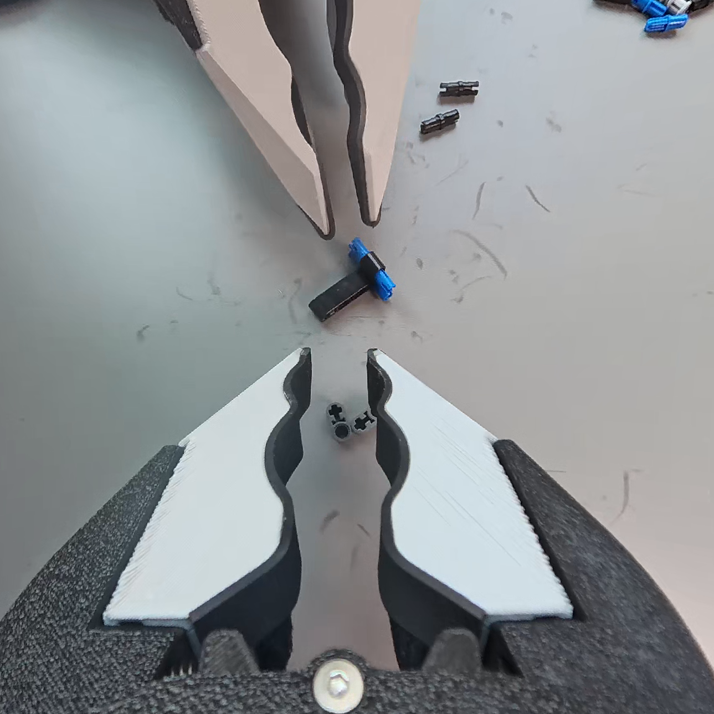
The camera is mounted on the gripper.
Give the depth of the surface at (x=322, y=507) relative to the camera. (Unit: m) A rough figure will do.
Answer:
About 0.16 meters.
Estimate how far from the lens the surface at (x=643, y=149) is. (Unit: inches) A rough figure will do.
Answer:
About 8 inches.
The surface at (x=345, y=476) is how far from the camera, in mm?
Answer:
About 167 millimeters.
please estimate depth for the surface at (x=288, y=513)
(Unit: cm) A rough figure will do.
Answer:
About 8 centimeters.
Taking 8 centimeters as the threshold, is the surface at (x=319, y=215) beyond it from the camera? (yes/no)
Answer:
Yes.
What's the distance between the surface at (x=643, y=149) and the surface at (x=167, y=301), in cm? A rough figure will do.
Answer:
About 21 centimeters.
